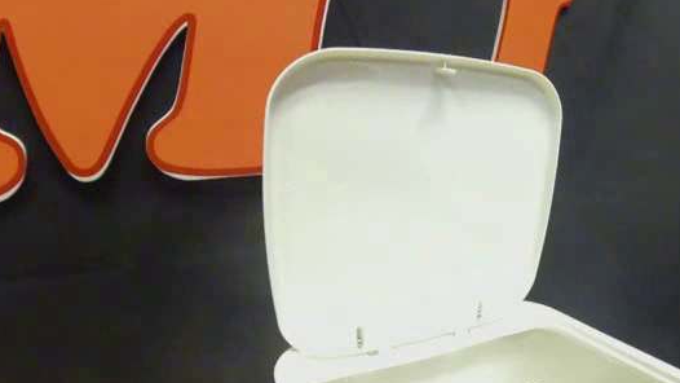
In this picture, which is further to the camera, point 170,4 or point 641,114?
point 641,114

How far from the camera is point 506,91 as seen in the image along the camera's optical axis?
0.828ft

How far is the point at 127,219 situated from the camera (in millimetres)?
293

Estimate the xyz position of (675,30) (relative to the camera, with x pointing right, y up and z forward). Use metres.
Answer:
(0.625, 0.387, 0.555)

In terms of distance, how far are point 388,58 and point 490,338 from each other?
0.727 ft

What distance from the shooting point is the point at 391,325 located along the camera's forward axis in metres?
0.257

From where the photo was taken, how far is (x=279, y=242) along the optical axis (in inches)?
9.02

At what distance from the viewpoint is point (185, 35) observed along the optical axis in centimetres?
27.2

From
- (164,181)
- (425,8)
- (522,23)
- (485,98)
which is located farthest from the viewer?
(522,23)

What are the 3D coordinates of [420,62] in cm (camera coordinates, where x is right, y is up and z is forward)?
(4.5, 8.7, 23.2)

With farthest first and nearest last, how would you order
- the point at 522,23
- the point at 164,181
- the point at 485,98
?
the point at 522,23 > the point at 164,181 > the point at 485,98

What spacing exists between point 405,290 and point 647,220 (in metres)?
0.605

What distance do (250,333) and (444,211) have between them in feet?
0.811

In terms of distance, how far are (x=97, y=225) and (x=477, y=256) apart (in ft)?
0.939

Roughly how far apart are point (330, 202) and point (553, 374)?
21.3cm

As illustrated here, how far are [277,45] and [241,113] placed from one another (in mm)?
66

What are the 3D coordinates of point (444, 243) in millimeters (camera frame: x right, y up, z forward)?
(67, -39, 262)

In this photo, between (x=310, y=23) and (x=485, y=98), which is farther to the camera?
(x=310, y=23)

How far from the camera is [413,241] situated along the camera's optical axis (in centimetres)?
25.4

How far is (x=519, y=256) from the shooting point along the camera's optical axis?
281 mm

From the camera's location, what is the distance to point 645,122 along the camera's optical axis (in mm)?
565

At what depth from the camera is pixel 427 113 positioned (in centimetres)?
24.0
